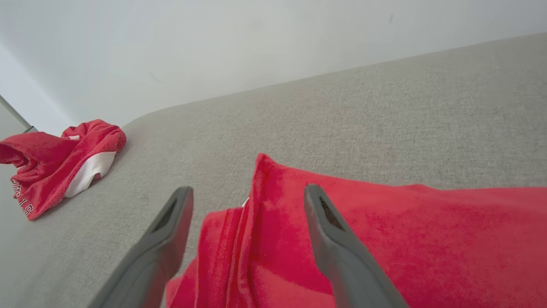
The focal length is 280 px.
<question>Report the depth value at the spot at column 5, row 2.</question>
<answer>roughly 78.5 centimetres</answer>
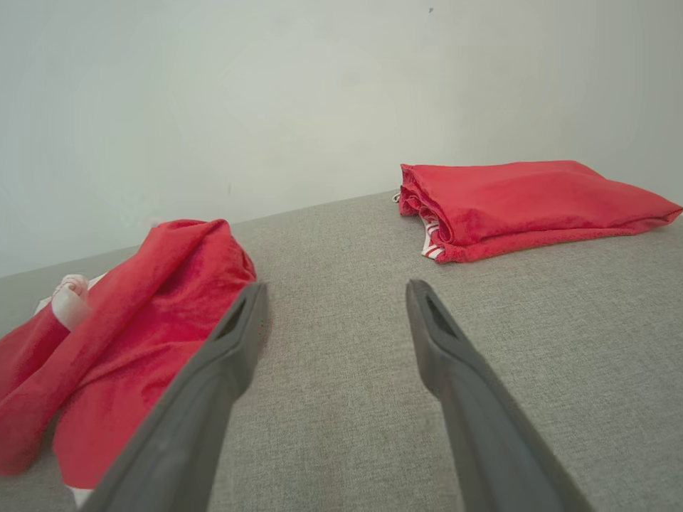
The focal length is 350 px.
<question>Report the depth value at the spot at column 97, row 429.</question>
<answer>roughly 17.6 centimetres</answer>
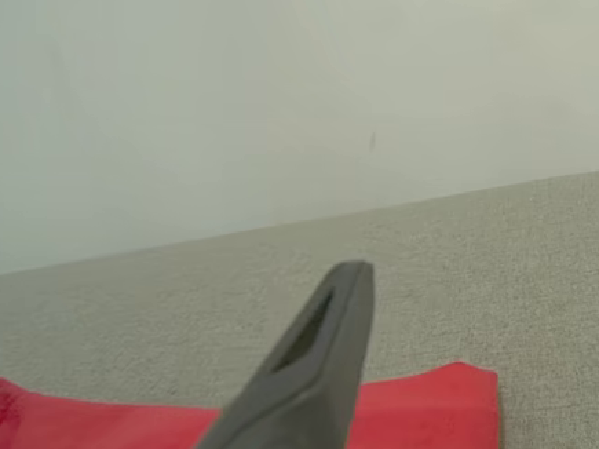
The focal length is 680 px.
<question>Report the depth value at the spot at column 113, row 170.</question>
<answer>roughly 76.6 centimetres</answer>
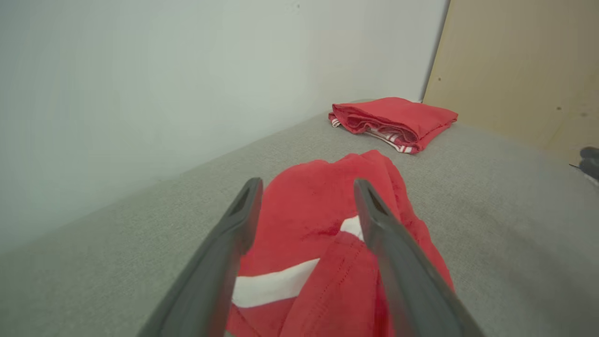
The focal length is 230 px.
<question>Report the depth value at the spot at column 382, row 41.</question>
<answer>roughly 82.4 centimetres</answer>
